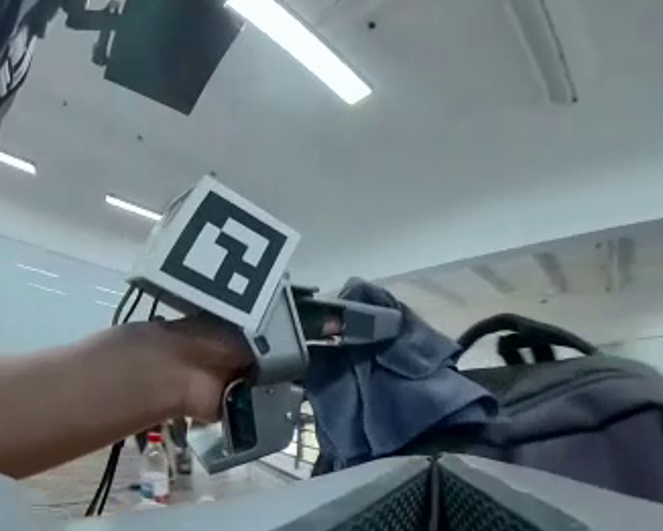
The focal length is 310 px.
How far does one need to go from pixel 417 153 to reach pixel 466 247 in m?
1.257

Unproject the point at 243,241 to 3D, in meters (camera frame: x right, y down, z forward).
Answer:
(-0.051, -0.014, 0.186)

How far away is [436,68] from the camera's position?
229.7cm

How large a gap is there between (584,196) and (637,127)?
0.728 m

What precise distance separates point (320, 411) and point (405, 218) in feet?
9.625

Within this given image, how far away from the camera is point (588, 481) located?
0.322 feet

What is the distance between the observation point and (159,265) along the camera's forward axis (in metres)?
0.169

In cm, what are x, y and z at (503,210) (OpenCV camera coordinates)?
(134.0, -47.9, 220.3)

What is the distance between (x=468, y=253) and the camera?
235.0 centimetres

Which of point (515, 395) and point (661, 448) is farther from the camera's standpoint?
point (515, 395)

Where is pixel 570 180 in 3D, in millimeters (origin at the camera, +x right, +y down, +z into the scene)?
(1707, -706, 1808)

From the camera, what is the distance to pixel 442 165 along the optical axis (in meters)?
2.812

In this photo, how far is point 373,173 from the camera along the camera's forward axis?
3.527m

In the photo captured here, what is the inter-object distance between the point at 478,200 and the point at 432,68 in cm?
120.4

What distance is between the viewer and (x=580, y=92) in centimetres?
184.2

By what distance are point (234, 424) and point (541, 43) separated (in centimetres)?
272.9

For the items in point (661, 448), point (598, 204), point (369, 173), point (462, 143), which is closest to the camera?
point (661, 448)

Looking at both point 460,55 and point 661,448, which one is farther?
point 460,55

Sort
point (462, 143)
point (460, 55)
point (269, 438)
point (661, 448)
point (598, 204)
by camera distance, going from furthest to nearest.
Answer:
1. point (462, 143)
2. point (460, 55)
3. point (598, 204)
4. point (269, 438)
5. point (661, 448)

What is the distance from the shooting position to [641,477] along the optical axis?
72mm

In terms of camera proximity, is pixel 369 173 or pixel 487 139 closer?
pixel 487 139

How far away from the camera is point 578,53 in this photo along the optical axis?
5.208ft

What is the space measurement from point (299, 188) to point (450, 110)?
2.204 meters
